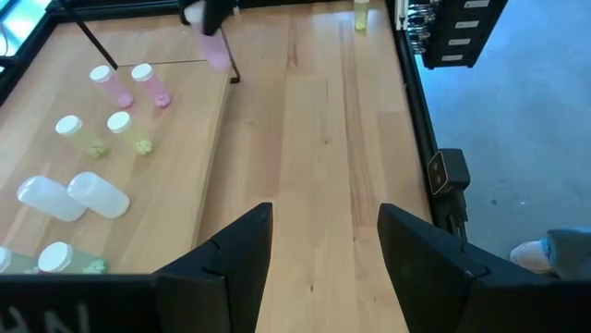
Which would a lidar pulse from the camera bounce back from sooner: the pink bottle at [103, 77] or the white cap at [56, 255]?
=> the white cap
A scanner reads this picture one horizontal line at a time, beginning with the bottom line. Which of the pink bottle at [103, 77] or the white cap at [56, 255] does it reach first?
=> the white cap
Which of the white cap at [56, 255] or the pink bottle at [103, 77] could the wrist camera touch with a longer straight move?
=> the pink bottle
